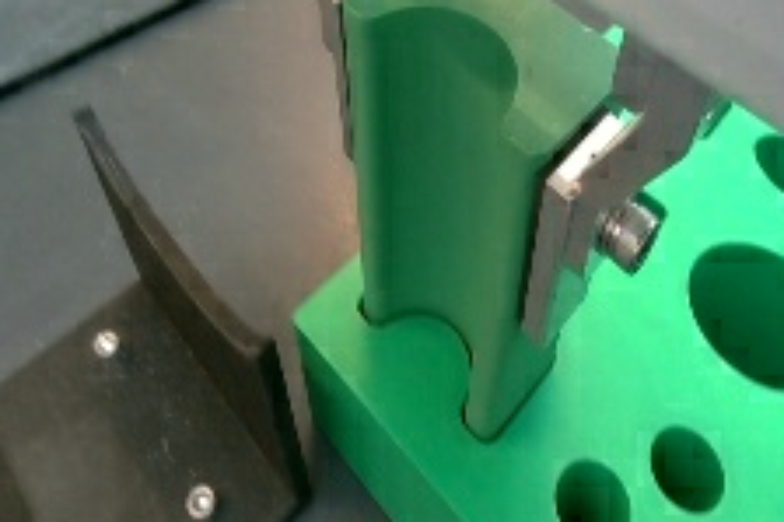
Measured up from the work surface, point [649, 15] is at 15.8 cm.
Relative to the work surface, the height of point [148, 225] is 5.8 cm.
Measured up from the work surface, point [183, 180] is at 0.0 cm.
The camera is 19.5 cm above the work surface.
